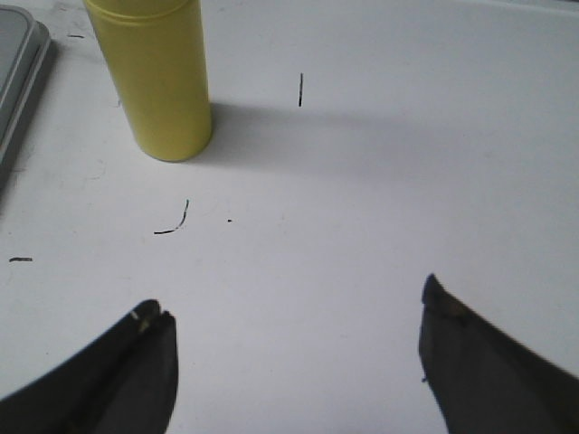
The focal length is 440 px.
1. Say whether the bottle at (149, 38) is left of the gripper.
yep
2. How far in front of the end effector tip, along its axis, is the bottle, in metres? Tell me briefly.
Approximately 0.168 metres.
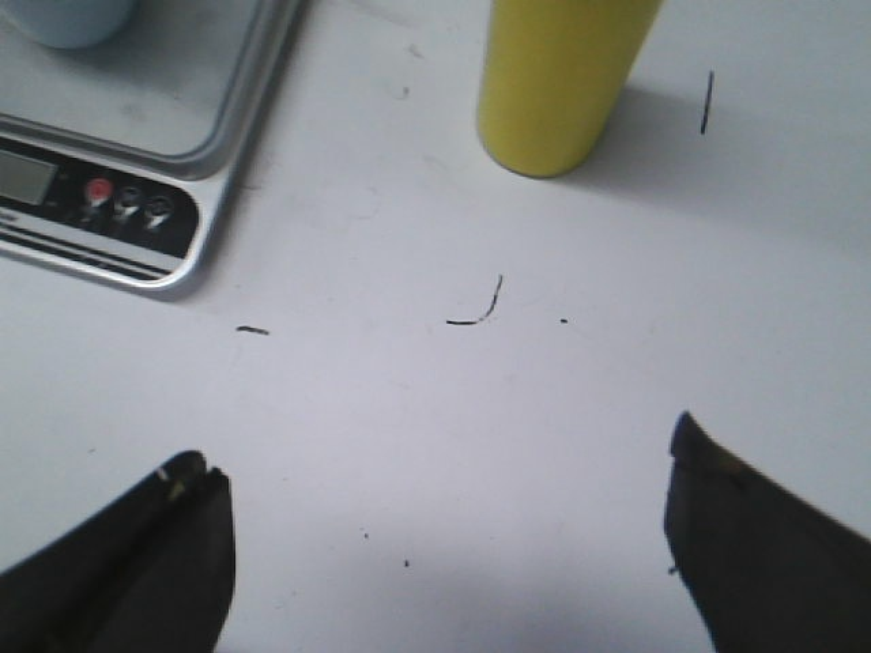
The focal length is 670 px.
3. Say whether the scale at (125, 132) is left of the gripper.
yep
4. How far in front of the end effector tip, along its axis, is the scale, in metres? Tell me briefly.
Approximately 0.214 metres.
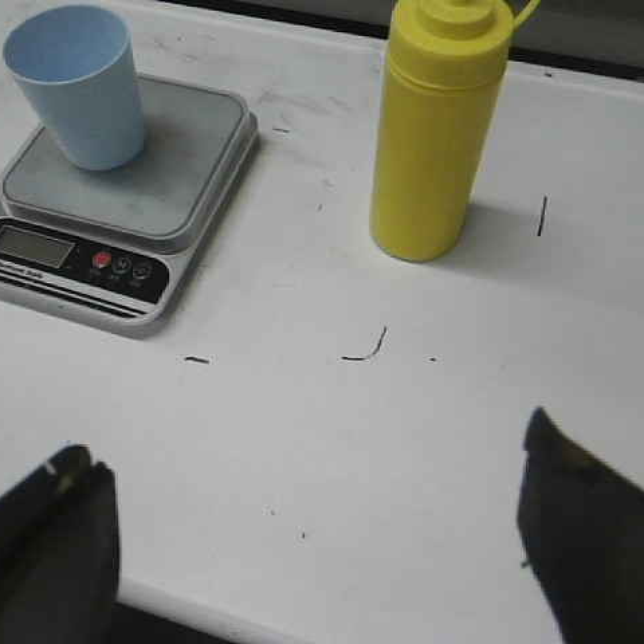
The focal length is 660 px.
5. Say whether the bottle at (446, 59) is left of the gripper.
nope
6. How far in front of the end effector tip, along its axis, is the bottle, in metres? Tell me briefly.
Approximately 0.242 metres.
